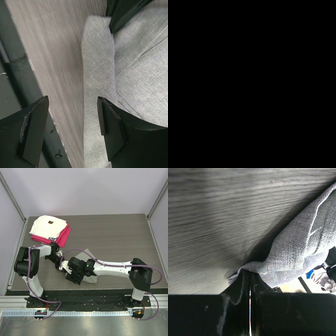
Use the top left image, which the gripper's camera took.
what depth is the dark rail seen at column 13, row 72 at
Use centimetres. about 20.6 cm
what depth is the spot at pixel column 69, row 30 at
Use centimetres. about 17.9 cm
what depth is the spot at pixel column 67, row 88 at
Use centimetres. about 20.5 cm
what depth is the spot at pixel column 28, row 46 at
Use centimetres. about 18.4 cm
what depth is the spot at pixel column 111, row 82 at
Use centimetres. about 18.8 cm
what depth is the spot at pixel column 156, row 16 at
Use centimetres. about 16.2 cm
